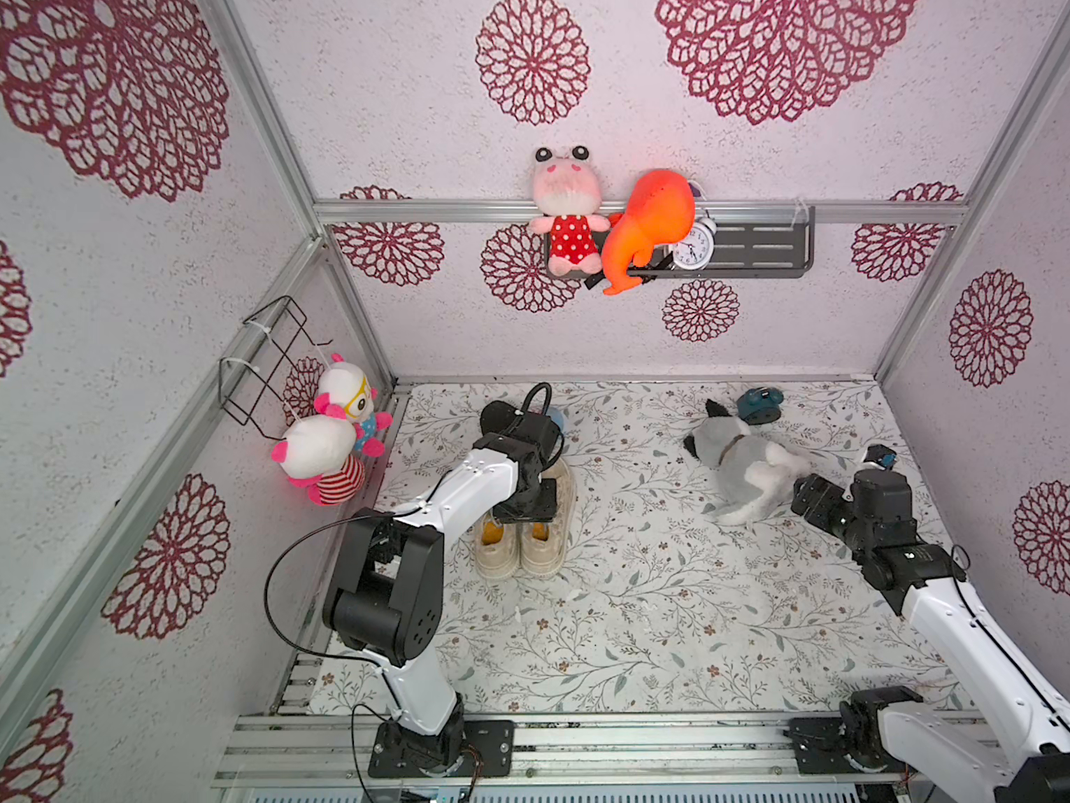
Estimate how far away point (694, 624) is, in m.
0.876
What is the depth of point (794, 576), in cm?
93.1
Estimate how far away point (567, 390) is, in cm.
122.0
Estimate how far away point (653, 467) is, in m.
1.082
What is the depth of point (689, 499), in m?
1.031
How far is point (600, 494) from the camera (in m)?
1.041
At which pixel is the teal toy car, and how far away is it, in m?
(757, 405), 1.104 m
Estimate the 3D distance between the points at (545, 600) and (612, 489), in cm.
25.9
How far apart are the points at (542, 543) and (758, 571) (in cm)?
39.0
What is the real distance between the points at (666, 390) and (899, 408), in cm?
55.5
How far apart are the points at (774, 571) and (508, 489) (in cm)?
54.1
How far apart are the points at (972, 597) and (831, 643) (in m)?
0.369
